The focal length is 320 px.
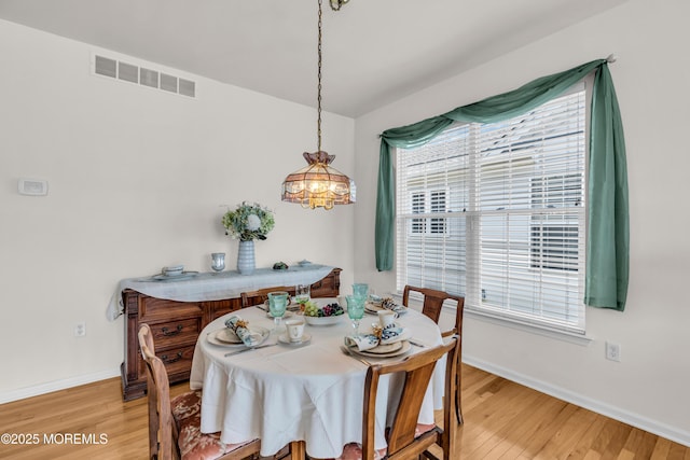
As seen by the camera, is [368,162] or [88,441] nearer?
[88,441]

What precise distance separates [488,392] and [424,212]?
1.88m

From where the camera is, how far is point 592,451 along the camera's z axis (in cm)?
194

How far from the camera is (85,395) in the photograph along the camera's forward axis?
2.56 meters

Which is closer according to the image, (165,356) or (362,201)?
(165,356)

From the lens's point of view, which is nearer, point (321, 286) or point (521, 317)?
point (521, 317)

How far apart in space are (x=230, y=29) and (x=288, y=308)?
2.20 m

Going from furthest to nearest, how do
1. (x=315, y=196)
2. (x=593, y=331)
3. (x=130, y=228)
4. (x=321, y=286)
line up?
(x=321, y=286), (x=130, y=228), (x=593, y=331), (x=315, y=196)

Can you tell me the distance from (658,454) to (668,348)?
2.07 ft

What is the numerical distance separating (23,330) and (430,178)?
154 inches

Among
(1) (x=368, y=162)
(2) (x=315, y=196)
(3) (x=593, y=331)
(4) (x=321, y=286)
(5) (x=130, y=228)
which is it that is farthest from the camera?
(1) (x=368, y=162)

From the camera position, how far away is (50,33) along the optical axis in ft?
8.59

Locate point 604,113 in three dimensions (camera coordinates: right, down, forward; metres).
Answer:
(1.81, -0.81, 2.26)

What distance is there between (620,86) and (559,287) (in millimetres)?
1509

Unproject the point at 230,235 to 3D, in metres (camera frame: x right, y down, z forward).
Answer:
(-1.23, 0.06, 3.47)

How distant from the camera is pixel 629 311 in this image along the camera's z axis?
2227 mm

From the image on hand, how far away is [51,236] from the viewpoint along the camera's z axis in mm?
2633

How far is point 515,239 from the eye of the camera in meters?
2.87

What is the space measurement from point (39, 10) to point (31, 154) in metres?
1.06

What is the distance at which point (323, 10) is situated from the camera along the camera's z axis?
2.29m

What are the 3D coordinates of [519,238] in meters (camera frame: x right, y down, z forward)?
(1.53, 0.08, 2.85)

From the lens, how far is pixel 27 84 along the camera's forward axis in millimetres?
2555

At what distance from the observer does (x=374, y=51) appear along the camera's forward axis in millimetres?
2814
